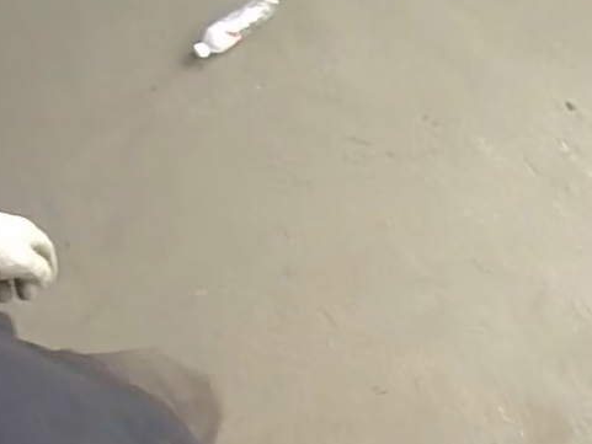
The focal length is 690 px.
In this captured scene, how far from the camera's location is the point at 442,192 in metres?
1.571

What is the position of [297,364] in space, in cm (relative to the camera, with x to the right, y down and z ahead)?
(0.5, 30.1, 145.0)

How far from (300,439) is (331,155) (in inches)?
25.63

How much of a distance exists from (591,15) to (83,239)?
4.377 feet

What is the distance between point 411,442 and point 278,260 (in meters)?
0.481

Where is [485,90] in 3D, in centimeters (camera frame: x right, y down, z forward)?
(46.9, -32.4, 168.5)

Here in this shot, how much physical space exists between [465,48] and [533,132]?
30.0 centimetres

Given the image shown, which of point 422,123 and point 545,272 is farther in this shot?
point 422,123

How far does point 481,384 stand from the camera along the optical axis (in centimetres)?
139.0

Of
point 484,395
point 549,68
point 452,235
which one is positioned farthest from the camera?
point 549,68

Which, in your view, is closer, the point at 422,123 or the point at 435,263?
the point at 435,263

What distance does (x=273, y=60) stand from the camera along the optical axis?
171.5 centimetres

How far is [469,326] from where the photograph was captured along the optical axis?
143.9cm

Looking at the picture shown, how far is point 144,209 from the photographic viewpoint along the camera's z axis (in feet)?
5.341

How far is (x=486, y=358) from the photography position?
4.617 feet

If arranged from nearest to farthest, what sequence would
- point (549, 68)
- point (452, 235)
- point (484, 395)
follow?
point (484, 395)
point (452, 235)
point (549, 68)

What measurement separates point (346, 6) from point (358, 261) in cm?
74.2

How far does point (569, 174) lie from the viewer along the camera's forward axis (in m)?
1.563

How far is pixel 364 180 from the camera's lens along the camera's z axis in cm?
160.5

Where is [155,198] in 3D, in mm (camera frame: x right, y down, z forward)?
(-317, -52, 1638)

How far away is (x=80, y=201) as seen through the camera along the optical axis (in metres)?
1.684

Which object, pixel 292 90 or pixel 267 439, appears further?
pixel 292 90

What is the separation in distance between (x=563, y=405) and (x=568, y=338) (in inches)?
5.45
